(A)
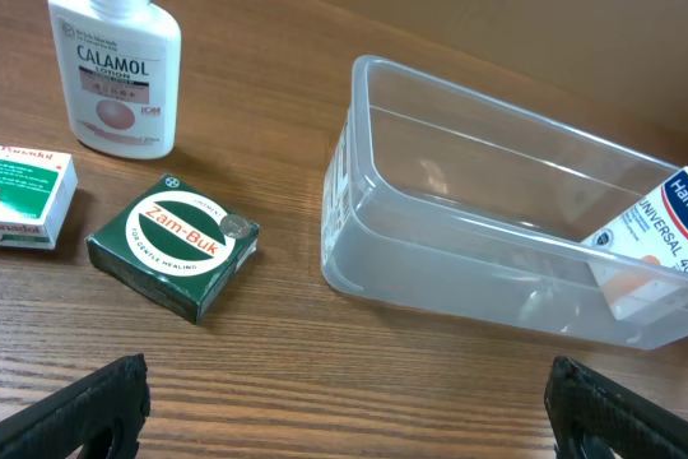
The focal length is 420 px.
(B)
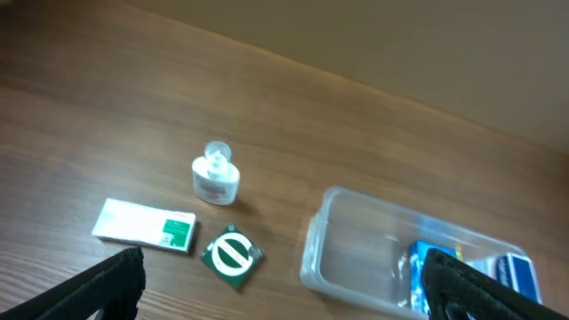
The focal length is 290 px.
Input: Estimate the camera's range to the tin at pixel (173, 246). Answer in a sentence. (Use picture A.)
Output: The camera is separated from the tin at pixel (173, 246) by 0.216 meters.
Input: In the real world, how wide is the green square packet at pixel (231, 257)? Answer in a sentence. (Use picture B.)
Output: The true width of the green square packet at pixel (231, 257) is 0.069 meters.
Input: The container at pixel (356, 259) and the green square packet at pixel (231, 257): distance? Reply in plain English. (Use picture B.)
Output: Straight-line distance, the container at pixel (356, 259) to the green square packet at pixel (231, 257): 0.198 meters.
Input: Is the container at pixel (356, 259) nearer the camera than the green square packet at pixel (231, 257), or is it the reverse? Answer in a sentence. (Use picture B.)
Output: Comparing the container at pixel (356, 259) and the green square packet at pixel (231, 257), the smaller distance from the camera belongs to the green square packet.
